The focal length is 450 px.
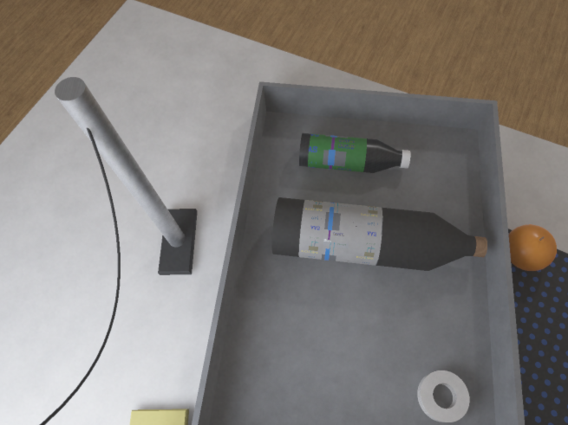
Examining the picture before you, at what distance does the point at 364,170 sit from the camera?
2.447 ft

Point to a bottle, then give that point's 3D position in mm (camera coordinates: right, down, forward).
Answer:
(349, 153), at (108, -96, 732)

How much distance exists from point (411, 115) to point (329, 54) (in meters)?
1.339

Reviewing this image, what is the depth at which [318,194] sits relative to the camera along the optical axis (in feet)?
2.502

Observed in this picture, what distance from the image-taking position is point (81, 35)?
2.126 metres

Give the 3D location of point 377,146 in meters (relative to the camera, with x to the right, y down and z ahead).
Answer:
(0.153, -0.108, 0.731)

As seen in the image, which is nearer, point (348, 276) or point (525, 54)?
point (348, 276)

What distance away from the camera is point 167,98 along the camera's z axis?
0.866 m

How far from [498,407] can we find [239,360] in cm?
35.8

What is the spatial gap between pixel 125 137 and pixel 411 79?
1459mm

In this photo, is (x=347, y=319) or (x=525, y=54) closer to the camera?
(x=347, y=319)

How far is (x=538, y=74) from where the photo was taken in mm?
1920

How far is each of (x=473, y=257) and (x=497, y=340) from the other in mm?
133

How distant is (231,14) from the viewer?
2146 mm

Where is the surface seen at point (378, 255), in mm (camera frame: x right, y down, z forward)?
(136, 62, 645)

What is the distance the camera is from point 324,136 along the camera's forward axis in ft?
2.455

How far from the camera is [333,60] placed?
200.1cm
